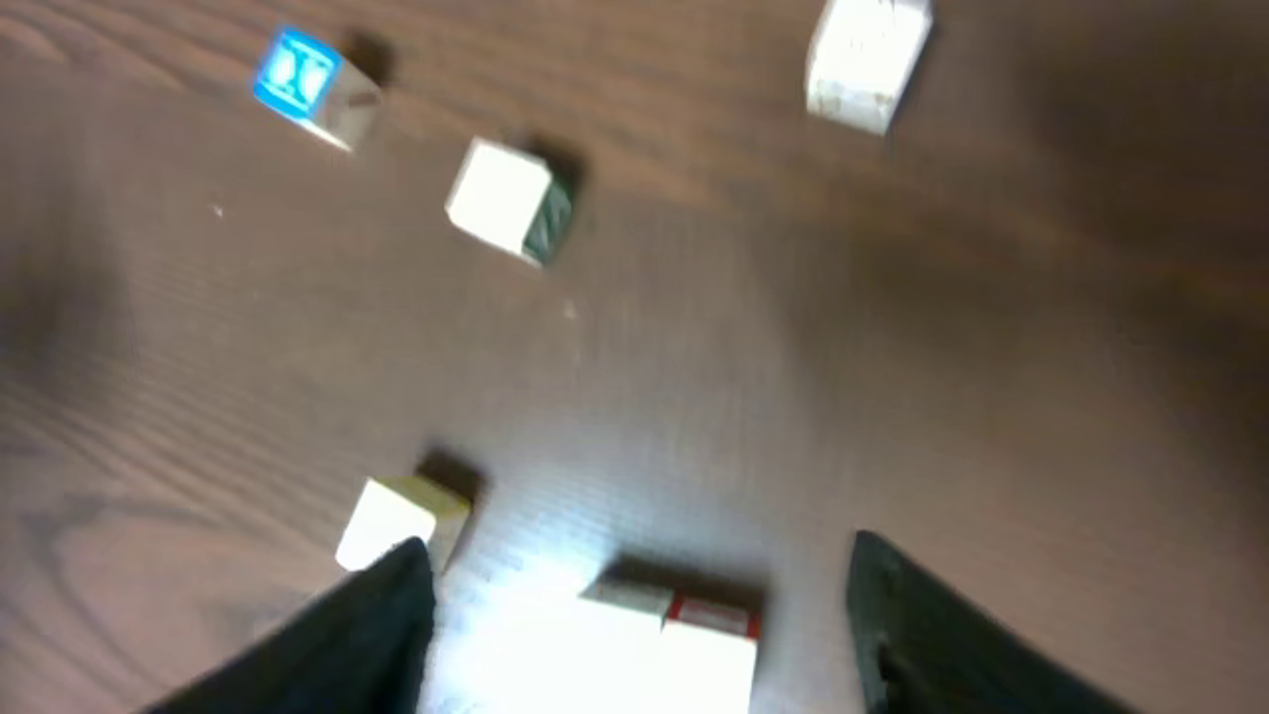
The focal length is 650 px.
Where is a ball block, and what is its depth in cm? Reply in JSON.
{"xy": [508, 207], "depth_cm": 22.6}
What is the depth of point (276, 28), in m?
0.291
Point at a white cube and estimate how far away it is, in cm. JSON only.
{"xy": [407, 506], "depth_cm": 22.6}
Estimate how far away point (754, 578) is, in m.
0.227
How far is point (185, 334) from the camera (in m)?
0.287
